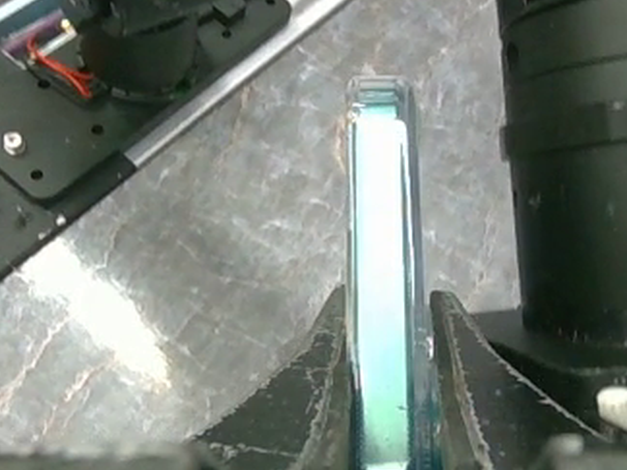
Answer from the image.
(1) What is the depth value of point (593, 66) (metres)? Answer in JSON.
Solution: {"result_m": 0.116}
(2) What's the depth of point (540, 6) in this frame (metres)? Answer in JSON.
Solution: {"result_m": 0.122}
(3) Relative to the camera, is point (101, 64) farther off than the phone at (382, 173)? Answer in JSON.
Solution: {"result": true}
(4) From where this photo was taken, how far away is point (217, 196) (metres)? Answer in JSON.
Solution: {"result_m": 0.429}
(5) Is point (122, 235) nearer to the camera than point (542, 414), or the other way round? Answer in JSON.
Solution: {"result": "point (542, 414)"}
